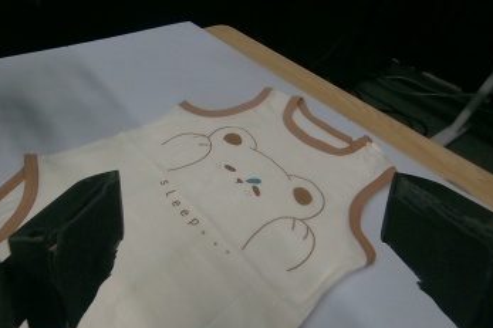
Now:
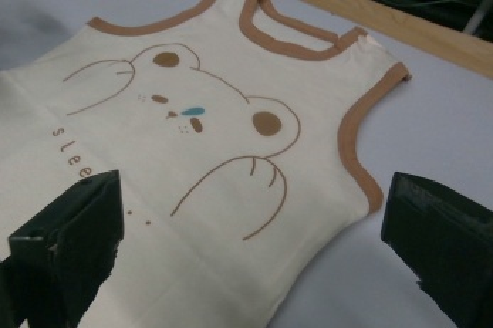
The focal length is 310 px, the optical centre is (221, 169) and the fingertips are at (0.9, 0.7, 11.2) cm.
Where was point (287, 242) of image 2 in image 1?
[314, 275]
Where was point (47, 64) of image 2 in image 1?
[151, 131]
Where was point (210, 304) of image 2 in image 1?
[268, 307]
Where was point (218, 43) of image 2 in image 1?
[268, 131]
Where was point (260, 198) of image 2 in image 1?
[298, 245]
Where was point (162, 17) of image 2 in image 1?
[229, 105]
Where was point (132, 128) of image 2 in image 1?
[213, 186]
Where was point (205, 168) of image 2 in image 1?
[262, 221]
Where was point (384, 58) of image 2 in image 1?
[382, 161]
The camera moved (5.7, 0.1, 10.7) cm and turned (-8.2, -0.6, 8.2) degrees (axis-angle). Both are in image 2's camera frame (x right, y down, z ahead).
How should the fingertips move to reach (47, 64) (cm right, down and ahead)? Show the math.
Same point in image 1: (151, 131)
Lens distortion: small
With the camera's turn undone = (151, 131) rotated by (8.2, 0.6, -8.2) degrees = (145, 96)
Parallax in x = 145 - 47 = 98 px
Pixels from centre = 145 - 221 = -76 px
Depth = (focal length * move right - pixels from centre * move ahead) / parallax = (310 * 5.7 - (-76) * 10.7) / 98 = (1767 - (-813.2)) / 98 = 2580.2 / 98 = 26.3 cm
Right of the camera ≈ -14.9 cm
Down from the camera ≈ -9.0 cm
From the fingertips = (right, down, depth) - fingertips = (-14.9, -9.0, 26.3) - (0.9, 0.7, 11.2) = (-15.8, -9.7, 15.1) cm
Would closing now pinch that exact spot? no
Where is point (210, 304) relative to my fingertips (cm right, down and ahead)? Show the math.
Same point in image 1: (268, 307)
Lens distortion: small
With the camera's turn undone = (268, 307) rotated by (8.2, 0.6, -8.2) degrees = (284, 249)
Parallax in x = 284 - 210 = 74 px
Pixels from centre = 284 - 221 = 63 px
Depth = (focal length * move right - pixels from centre * move ahead) / parallax = (310 * 5.7 - 63 * 10.7) / 74 = (1767 - 674.1) / 74 = 1092.9 / 74 = 14.8 cm
Right of the camera = (x - centre x) * depth / focal length = (210 - 221) * 14.8 / 310 = -0.5 cm
Down from the camera = (y - centre y) * depth / focal length = (304 - 169) * 14.8 / 310 = 6.4 cm
From the fingertips = (right, down, depth) - fingertips = (-0.5, 6.4, 14.8) - (0.9, 0.7, 11.2) = (-1.4, 5.7, 3.6) cm
Would closing now pinch that exact spot? no
